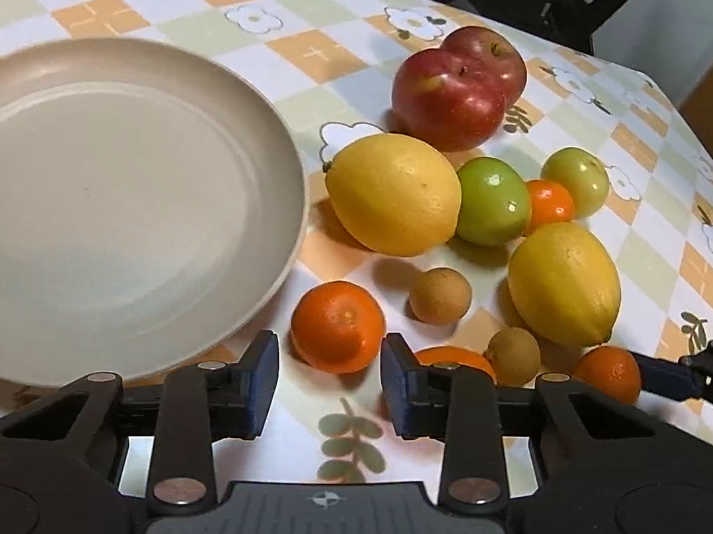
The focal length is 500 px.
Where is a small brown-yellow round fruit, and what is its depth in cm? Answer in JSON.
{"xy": [438, 297], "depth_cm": 21.1}
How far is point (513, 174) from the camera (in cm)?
24.9
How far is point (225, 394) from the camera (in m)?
0.104
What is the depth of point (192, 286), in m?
0.196
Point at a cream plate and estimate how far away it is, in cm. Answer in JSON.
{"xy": [96, 203], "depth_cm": 20.8}
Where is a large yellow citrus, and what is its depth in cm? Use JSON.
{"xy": [394, 191], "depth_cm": 20.6}
